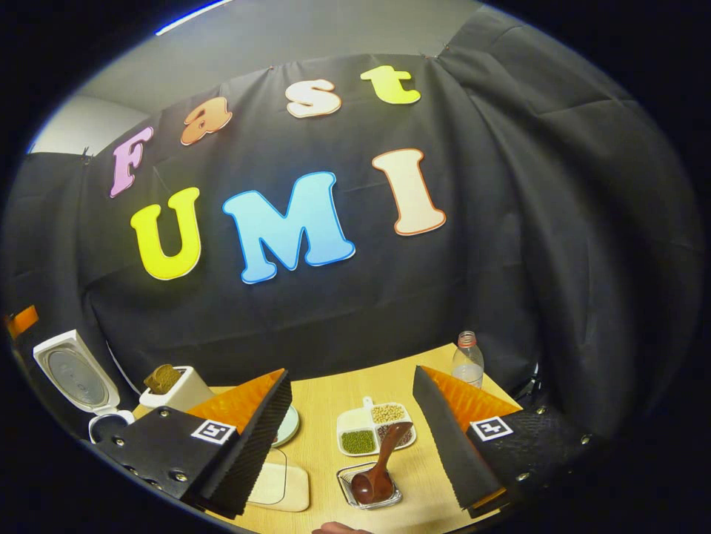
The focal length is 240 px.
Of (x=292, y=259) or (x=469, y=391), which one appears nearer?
(x=469, y=391)

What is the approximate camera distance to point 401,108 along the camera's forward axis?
2.260 feet

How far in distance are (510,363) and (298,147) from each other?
115.2 cm

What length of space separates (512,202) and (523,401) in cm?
91.3

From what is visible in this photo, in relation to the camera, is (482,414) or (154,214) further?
(154,214)

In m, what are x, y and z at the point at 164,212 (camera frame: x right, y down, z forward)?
(-0.670, -0.222, 0.621)

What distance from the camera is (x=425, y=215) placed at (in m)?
0.724

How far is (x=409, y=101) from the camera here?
68.7 centimetres

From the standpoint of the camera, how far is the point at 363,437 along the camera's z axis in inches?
14.39

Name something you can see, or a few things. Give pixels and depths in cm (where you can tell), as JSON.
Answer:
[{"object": "clear plastic bottle", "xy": [467, 362]}, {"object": "white toaster", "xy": [178, 386], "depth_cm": 40.3}, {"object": "white rice cooker", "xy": [78, 382]}, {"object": "pale flat board", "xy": [278, 486]}, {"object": "pale tabletop", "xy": [334, 400], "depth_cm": 51.6}, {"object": "white divided dish", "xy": [372, 430], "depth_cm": 38.0}]

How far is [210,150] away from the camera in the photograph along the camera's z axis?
0.629m

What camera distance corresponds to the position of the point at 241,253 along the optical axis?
67.9cm

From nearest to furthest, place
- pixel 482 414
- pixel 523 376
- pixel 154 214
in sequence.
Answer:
pixel 482 414 < pixel 154 214 < pixel 523 376

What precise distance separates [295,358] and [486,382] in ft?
1.911

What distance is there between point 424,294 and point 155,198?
40.76 inches

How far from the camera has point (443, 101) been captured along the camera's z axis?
670mm

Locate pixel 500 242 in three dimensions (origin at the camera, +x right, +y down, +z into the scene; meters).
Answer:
(0.492, -0.097, 0.705)

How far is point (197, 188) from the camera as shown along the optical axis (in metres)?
0.636
